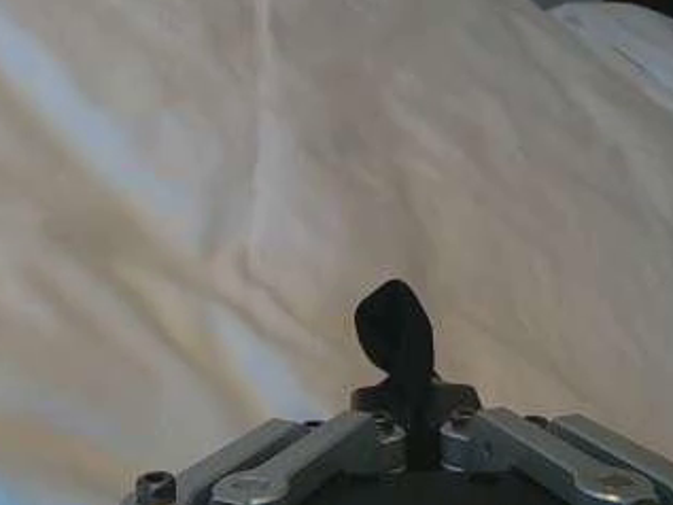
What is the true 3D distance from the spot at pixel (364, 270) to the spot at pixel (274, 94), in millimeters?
Around 129 millimeters.

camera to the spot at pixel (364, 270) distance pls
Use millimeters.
Around 361 millimeters.

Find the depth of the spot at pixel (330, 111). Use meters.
About 0.468 meters from the camera.

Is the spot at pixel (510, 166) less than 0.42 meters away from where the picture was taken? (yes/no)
No

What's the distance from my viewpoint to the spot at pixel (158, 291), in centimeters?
Roughly 28.5 centimeters.

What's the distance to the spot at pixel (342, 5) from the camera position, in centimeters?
The camera is 67.0 centimeters from the spot at pixel (342, 5).

